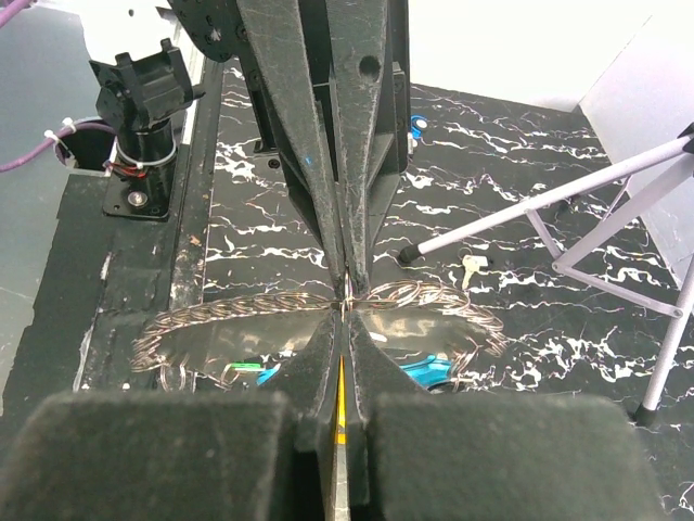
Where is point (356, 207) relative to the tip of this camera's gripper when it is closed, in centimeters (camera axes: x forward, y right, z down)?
(0.2, 0.5, -4.0)

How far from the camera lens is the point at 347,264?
6.02 inches

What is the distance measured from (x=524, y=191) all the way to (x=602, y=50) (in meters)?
0.36

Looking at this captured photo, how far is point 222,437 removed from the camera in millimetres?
31

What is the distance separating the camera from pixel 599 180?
418 mm

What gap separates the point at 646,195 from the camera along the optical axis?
1.450ft

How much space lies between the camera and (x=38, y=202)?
1.507ft

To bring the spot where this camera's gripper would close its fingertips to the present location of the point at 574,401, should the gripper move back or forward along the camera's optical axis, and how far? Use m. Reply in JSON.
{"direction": "back", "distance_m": 0.116}

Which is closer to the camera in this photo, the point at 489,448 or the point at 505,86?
the point at 489,448

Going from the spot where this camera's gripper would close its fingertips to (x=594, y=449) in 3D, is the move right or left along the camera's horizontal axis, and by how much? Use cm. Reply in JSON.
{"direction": "right", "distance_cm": 2.0}

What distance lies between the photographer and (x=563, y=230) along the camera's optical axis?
66.0cm

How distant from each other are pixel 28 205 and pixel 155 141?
0.15m

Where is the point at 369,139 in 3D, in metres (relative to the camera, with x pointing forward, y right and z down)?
(0.153, 0.008, -0.045)

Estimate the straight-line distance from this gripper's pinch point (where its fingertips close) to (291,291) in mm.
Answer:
338

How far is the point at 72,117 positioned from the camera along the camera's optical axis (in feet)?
1.73

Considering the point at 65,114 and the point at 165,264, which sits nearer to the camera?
the point at 165,264

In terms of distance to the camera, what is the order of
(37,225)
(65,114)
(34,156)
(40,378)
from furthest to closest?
(65,114) > (34,156) > (37,225) > (40,378)

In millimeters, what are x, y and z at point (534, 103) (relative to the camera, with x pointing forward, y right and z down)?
(880, 389, -336)

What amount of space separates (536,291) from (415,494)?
1.978ft

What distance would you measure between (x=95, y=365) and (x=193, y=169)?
0.27 meters

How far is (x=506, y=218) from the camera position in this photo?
469mm

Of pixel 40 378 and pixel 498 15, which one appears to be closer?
pixel 40 378

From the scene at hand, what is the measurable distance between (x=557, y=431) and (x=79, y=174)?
1.881ft

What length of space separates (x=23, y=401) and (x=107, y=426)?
0.43 meters

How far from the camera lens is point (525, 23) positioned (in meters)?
0.73

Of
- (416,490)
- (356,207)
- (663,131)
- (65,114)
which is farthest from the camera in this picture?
(663,131)

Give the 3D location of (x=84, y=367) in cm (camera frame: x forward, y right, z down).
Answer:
(38.7, -24.2, 9.4)
